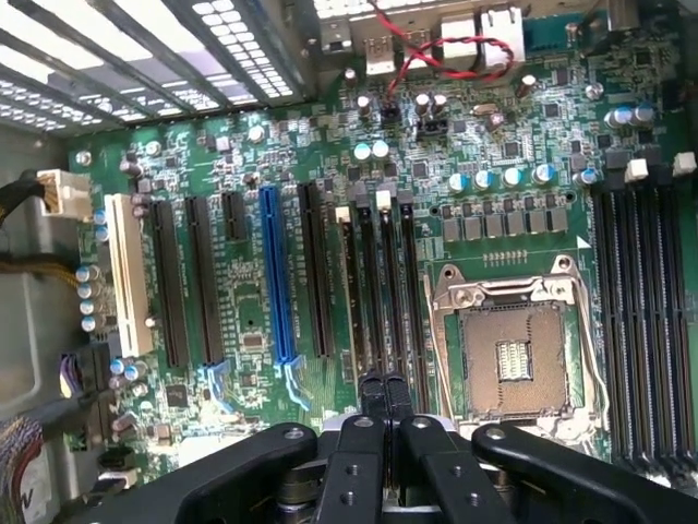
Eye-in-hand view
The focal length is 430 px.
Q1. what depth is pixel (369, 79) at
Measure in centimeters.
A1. 21.0 cm

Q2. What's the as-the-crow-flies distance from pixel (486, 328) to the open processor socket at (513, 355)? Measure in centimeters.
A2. 1.9 cm

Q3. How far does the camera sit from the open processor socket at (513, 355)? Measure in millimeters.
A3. 217 mm

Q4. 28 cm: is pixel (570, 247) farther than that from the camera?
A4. no

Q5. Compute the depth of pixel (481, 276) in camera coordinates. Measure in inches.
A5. 8.6 in

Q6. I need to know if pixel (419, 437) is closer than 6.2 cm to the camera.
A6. no

